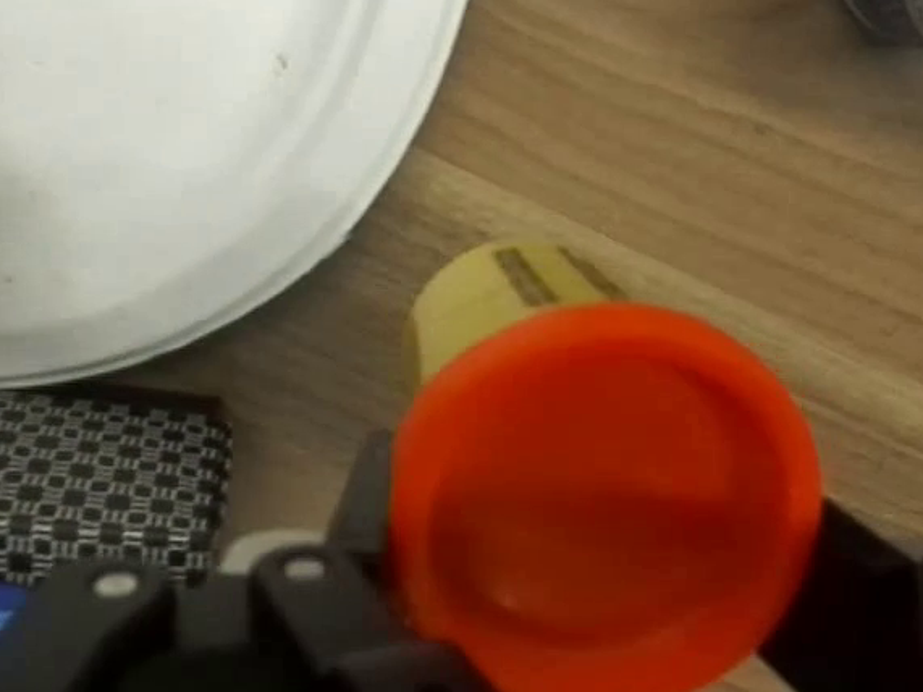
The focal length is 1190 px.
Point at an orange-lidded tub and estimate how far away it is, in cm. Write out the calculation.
Location: (605, 502)
Edge pixels: (391, 511), (821, 511)
Size in pixels = 821 - 391 = 430 px
Actual size ≈ 5.0 cm
Distance from the camera = focal length · actual size / size in pixels = 1190 · 5.0 / 430 = 13.8 cm
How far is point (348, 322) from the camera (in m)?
0.28
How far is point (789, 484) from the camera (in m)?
0.13
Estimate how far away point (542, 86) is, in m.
0.26
